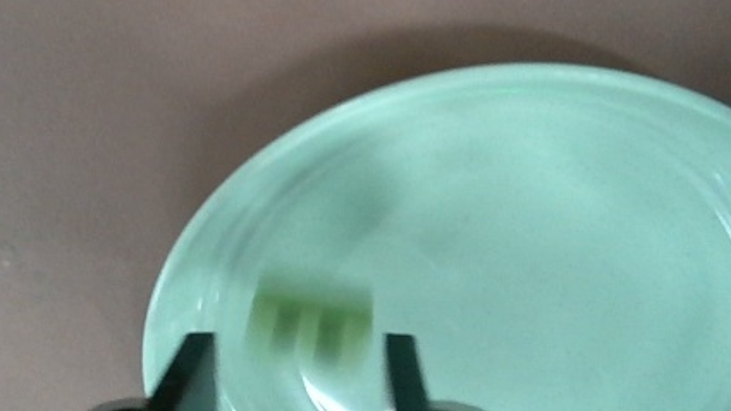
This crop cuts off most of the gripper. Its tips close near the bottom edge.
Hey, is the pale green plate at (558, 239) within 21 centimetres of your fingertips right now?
Yes.

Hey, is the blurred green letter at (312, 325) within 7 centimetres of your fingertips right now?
Yes.

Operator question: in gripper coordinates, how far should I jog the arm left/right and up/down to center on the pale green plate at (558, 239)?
7.2 centimetres to the right / 3.3 centimetres up.

